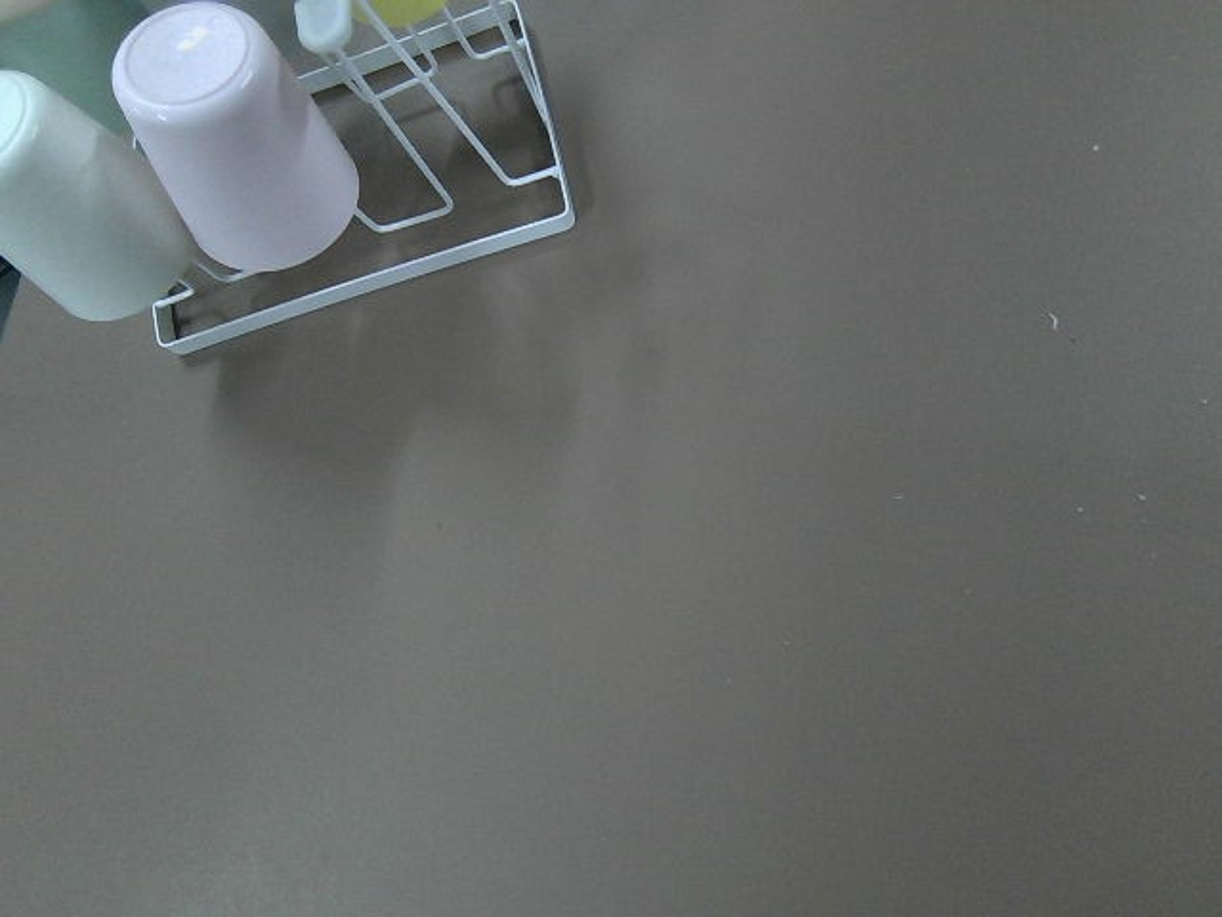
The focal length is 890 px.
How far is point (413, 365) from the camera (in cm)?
44.9
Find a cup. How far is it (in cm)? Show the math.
Position in the image: (249, 157)
Edge pixels: (161, 178), (306, 92)
Span in the image = √((306 - 161)² + (178 - 92)²) = 169 px
True span ≈ 6.3 cm
Depth = focal length · true span / span in the image = 890 · 6.3 / 169 = 33.2 cm
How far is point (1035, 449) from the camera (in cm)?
38.7
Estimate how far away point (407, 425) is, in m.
0.444
